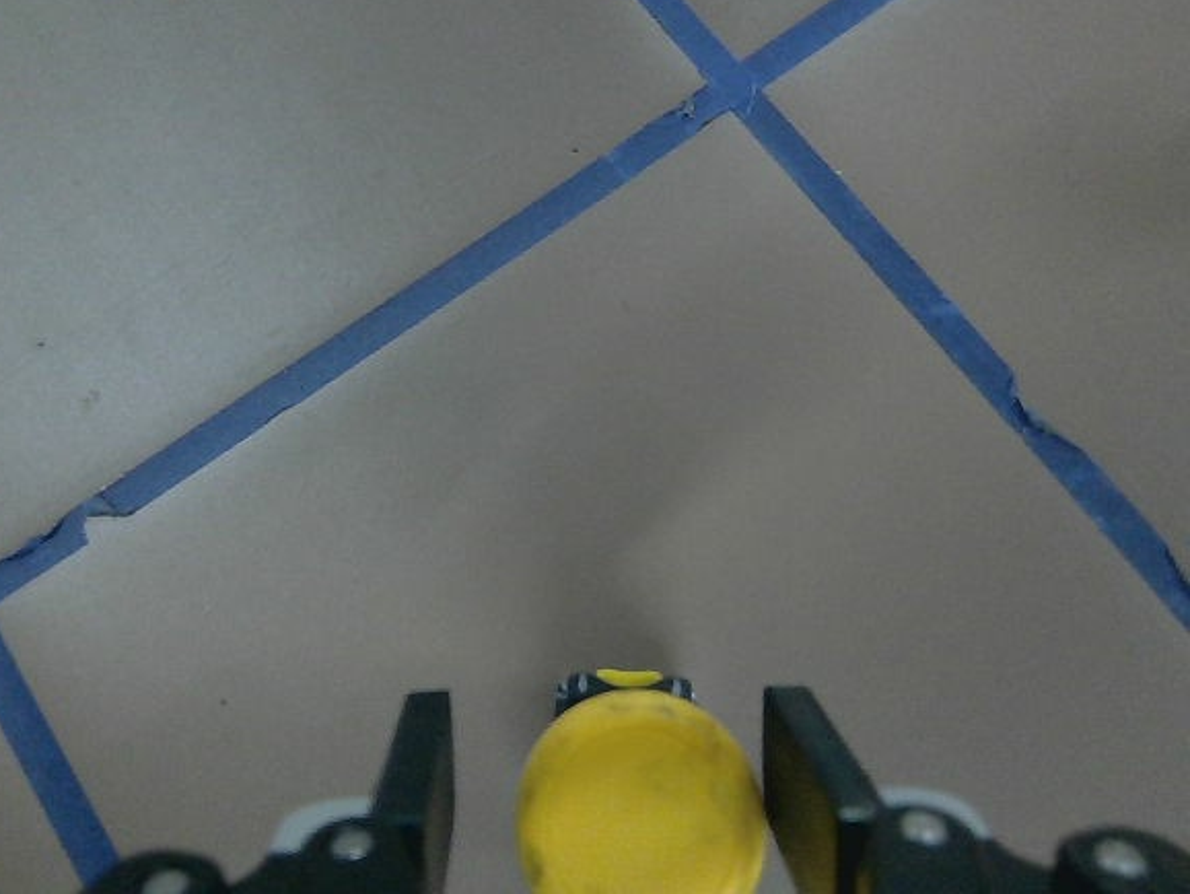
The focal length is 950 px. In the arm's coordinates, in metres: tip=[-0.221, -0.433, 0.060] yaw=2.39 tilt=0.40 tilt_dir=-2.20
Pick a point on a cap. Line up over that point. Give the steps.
Cap: pixel (641, 804)
Going straight down, the gripper lands at: (607, 751)
Gap right in the picture ≈ 0.005 m
Gap up in the picture ≈ -0.007 m
Picture right, in the arm's axes = (cos(yaw), sin(yaw)) = (cos(2.39), sin(2.39)) = (-0.731, 0.683)
Picture up, in the arm's axes = (-sin(yaw), cos(yaw)) = (-0.683, -0.731)
Move = gap right × picture right + gap up × picture up = 0.005 × (-0.731, 0.683) + (-0.007) × (-0.683, -0.731) = (0.001, 0.009) m
Goal = tip + move = (-0.221, -0.433) + (0.001, 0.009) = (-0.220, -0.424) m
Length of the move = √(0.001² + 0.009²) = 0.009 m
Lined up to begin with (within 0.02 m)? 0.009 < 0.02, so yes
